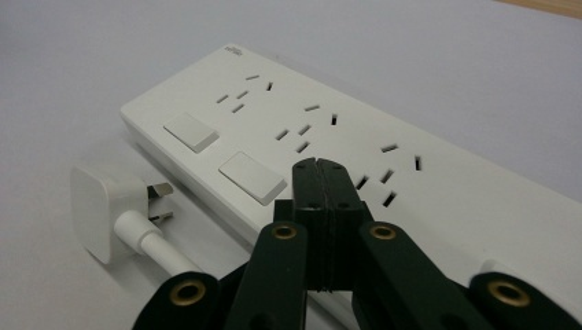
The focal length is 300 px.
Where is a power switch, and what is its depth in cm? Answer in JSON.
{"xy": [257, 180], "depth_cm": 12.4}
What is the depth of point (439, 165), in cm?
12.4
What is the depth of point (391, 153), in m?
0.130
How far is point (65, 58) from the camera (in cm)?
24.7
